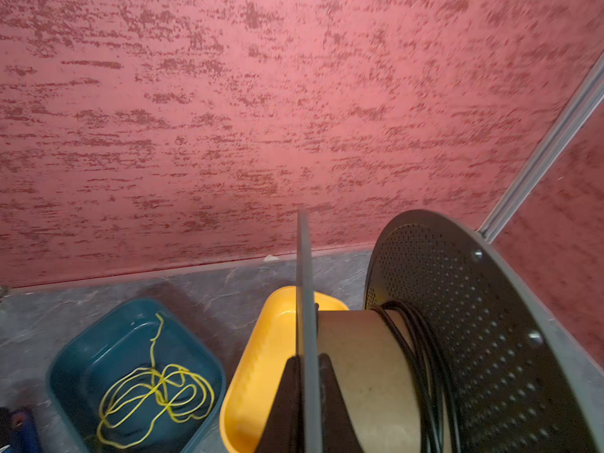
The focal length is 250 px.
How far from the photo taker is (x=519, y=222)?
25.83 inches

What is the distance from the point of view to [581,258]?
1.755 ft

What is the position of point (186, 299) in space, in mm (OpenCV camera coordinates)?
(-237, 139, 529)

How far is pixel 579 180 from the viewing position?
0.53 m

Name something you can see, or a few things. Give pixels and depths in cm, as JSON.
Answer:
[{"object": "spool", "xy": [496, 352], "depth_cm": 8.3}, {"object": "yellow tray", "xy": [261, 352], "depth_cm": 45.5}]

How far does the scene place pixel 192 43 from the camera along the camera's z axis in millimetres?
323

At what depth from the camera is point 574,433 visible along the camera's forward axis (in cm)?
6.0

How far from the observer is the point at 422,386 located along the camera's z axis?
104 millimetres

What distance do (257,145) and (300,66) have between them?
0.430 ft

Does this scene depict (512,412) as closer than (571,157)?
Yes

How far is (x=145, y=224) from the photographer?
1.640ft

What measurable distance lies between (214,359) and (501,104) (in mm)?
658

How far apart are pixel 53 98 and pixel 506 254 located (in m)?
0.99

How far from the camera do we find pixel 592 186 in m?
0.51

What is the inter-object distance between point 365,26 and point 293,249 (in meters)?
0.44

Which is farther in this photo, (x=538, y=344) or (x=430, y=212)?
(x=430, y=212)

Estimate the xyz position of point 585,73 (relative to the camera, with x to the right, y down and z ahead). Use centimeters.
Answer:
(54.2, -27.4, 47.3)

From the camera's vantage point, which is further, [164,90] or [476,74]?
[476,74]
